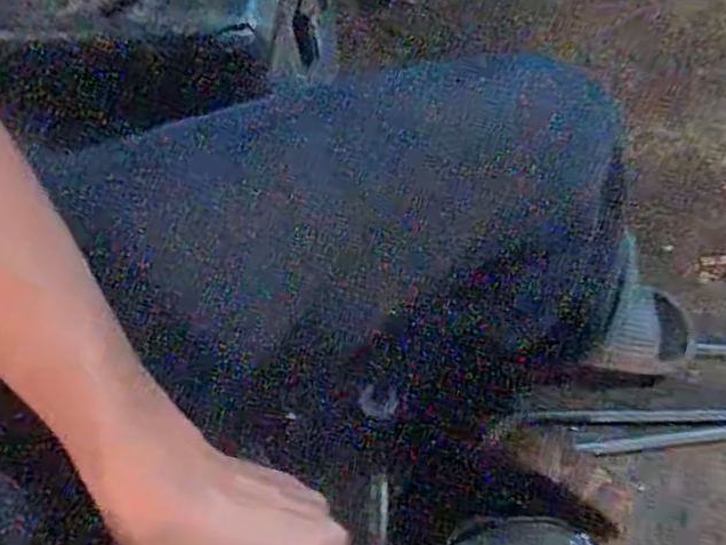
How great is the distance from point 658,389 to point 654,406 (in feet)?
0.07

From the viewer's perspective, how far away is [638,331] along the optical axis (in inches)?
30.88

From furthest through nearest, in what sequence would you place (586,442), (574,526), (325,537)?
(586,442), (574,526), (325,537)

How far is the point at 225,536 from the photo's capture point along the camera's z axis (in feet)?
0.95

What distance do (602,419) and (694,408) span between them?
0.362 ft

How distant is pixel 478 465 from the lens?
22.13 inches

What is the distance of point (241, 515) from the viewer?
0.30 meters

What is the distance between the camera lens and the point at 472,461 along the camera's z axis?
1.837ft

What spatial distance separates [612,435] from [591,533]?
224 mm

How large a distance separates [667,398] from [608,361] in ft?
0.26

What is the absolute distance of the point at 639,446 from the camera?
2.487ft

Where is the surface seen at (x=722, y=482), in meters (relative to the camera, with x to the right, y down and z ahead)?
(0.427, 0.250, 0.767)

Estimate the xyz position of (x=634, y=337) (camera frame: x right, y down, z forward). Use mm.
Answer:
(331, 79, 782)

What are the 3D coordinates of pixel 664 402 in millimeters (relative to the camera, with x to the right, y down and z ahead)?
(360, 155, 765)

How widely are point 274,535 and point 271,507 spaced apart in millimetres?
12

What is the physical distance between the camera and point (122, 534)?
0.920 feet

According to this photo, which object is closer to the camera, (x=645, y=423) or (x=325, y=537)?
(x=325, y=537)

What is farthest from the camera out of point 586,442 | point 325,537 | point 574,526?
point 586,442

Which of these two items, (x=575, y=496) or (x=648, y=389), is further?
(x=648, y=389)

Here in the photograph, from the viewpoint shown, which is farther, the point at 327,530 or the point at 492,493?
the point at 492,493

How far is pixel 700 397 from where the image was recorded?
76.5 centimetres

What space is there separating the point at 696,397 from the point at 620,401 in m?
0.09

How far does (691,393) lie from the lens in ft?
2.52
